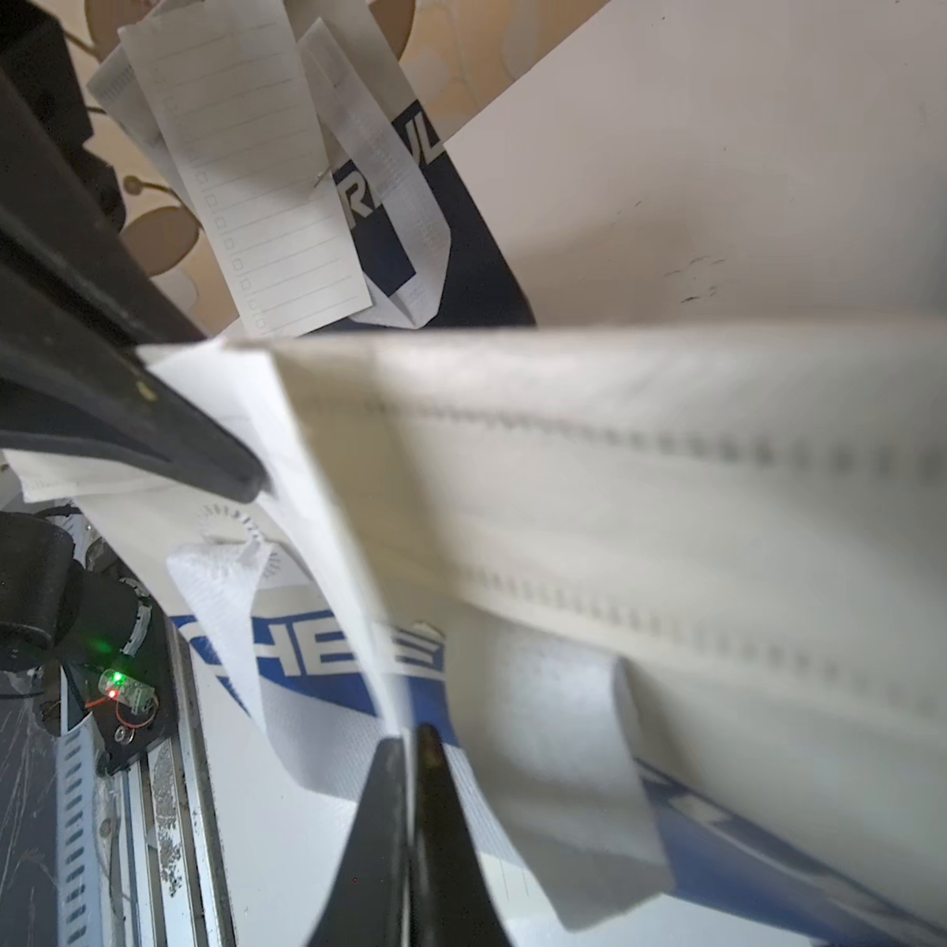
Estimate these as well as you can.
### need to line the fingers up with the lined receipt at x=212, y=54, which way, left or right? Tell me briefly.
Looks like left.

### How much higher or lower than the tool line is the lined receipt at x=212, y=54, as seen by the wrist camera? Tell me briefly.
I'd say 13.2 cm up.

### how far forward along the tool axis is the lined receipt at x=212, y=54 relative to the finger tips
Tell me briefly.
About 20.4 cm, forward only.

